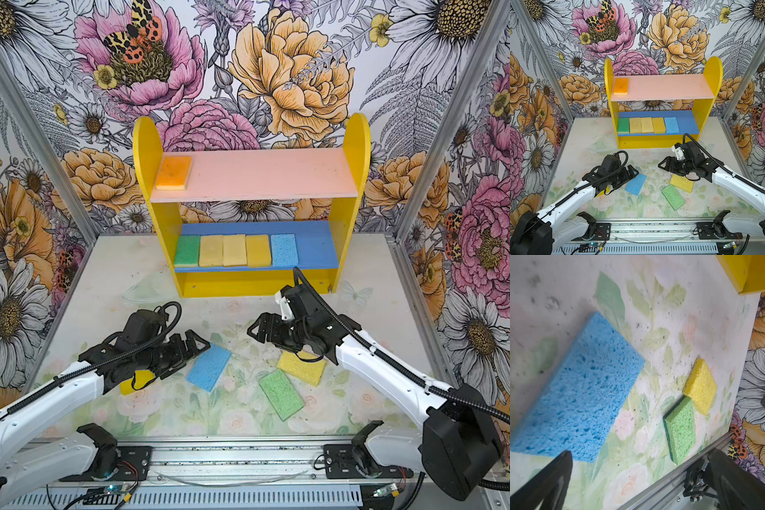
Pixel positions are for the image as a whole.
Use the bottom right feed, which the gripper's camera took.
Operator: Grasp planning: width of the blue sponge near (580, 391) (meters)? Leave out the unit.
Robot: 0.077
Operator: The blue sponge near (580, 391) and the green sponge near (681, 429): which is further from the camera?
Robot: green sponge
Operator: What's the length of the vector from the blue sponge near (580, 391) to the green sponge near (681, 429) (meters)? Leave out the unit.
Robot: 0.201
